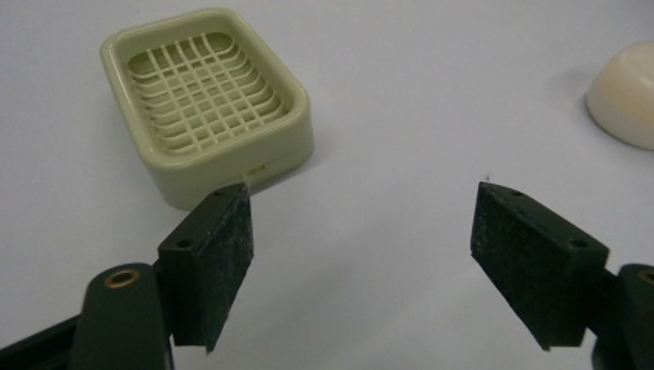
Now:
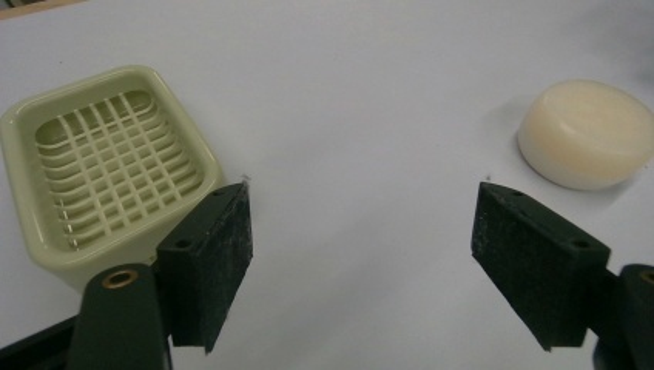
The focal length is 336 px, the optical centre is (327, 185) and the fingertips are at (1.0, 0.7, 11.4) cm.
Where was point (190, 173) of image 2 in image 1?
[274, 106]
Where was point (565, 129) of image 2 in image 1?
[647, 84]
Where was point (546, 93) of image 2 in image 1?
[623, 53]
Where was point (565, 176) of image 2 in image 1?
[643, 136]
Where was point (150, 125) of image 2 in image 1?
[231, 64]
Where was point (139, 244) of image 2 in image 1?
[225, 160]
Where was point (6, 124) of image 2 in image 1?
[107, 48]
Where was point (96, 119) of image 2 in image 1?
[180, 56]
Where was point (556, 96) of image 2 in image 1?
[635, 54]
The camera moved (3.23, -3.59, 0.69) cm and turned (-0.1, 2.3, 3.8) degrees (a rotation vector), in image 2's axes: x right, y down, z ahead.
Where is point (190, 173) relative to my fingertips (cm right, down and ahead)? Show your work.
Same point in image 1: (274, 106)
Lens distortion: small
Without the rotation = (274, 106) rotated by (0.1, -2.3, -3.8) degrees = (255, 109)
Shift in x = 255 - 190 = 65 px
Pixels from centre = 255 - 327 = -72 px
Depth = (focal length * move right - pixels from centre * move ahead) / shift = (336 * 3.23 - (-72) * 0.69) / 65 = (1085.28 - (-49.68)) / 65 = 1134.96 / 65 = 17.5 cm
Right of the camera = (x - centre x) * depth / focal length = (190 - 327) * 17.5 / 336 = -7.1 cm
Down from the camera = (y - centre y) * depth / focal length = (173 - 185) * 17.5 / 336 = -0.6 cm
From the fingertips = (right, down, depth) - fingertips = (-7.1, -0.6, 17.5) - (1.0, 0.7, 11.4) = (-8.1, -1.3, 6.1) cm
Between the fingers? no
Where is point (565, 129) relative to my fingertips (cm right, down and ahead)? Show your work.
Same point in image 1: (647, 84)
Lens distortion: small
Without the rotation = (647, 84) rotated by (0.1, -2.3, -3.8) degrees = (615, 67)
Shift in y = 67 - 129 = -62 px
Pixels from centre = 67 - 185 = -118 px
Depth = (focal length * move down - pixels from centre * move ahead) / shift = (336 * (-3.59) - (-118) * 0.69) / (-62) = (-1206.24 - (-81.42)) / (-62) = -1124.82 / (-62) = 18.1 cm
Right of the camera = (x - centre x) * depth / focal length = (565 - 327) * 18.1 / 336 = 12.8 cm
Down from the camera = (y - centre y) * depth / focal length = (129 - 185) * 18.1 / 336 = -3.0 cm
From the fingertips = (right, down, depth) - fingertips = (12.8, -3.0, 18.1) - (1.0, 0.7, 11.4) = (11.8, -3.7, 6.7) cm
Between the fingers? no
